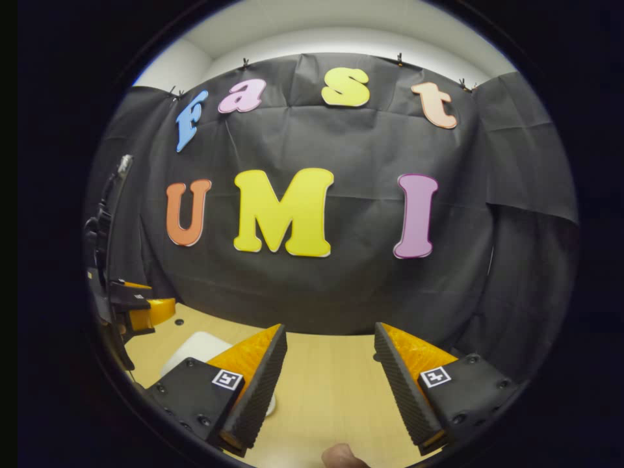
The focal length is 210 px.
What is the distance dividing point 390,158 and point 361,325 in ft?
2.37

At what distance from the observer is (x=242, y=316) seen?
82.1 centimetres

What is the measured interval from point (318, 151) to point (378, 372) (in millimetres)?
876

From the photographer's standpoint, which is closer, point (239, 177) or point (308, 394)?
point (308, 394)

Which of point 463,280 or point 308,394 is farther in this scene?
point 463,280

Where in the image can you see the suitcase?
(194, 344)

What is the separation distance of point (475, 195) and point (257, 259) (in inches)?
35.92

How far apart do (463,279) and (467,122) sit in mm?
780

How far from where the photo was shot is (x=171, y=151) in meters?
0.83

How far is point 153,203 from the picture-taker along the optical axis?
86.3 centimetres

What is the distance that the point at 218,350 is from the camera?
60.4 centimetres

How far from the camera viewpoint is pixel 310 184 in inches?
28.19

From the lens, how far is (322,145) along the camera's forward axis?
70.4 centimetres

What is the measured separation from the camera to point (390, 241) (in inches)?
27.37

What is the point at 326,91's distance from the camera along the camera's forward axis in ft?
2.25

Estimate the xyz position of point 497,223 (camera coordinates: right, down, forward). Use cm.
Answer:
(80.0, -7.7, 66.8)

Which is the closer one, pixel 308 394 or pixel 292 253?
pixel 308 394

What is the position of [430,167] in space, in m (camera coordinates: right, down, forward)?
(0.422, -0.287, 0.657)
